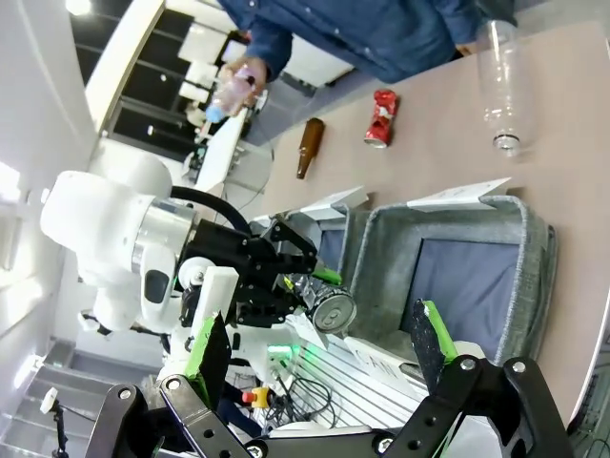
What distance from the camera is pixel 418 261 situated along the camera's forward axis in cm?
54.1

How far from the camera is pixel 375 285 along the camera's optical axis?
552mm

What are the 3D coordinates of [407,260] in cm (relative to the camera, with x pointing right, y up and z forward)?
(18.0, -3.5, 55.0)

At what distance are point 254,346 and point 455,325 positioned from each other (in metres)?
0.653

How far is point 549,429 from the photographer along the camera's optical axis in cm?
6.3

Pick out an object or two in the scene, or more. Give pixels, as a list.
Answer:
- CAN basket (534, 239)
- black can (330, 308)

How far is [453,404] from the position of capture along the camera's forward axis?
0.080 metres

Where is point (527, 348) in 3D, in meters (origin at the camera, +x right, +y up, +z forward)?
(0.260, -0.124, 0.319)

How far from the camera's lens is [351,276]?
1.875 feet

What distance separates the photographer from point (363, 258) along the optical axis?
537mm

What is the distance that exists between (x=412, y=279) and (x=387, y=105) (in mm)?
360

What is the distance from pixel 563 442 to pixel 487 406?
0.035 meters

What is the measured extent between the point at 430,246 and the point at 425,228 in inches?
1.18

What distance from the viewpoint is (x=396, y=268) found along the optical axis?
55.5cm

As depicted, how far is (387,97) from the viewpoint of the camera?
26.18 inches
